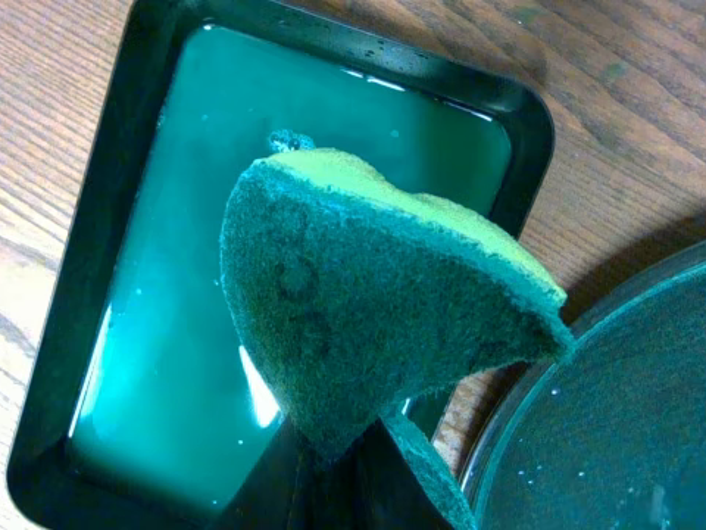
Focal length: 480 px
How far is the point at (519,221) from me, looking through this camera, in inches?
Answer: ~8.6 in.
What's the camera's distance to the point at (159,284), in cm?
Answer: ~25.3 cm.
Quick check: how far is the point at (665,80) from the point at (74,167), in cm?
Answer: ~30.1 cm.
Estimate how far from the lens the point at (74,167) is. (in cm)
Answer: ~25.0 cm.
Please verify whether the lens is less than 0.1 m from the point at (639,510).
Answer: No.
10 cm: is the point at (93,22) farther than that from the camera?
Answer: Yes.
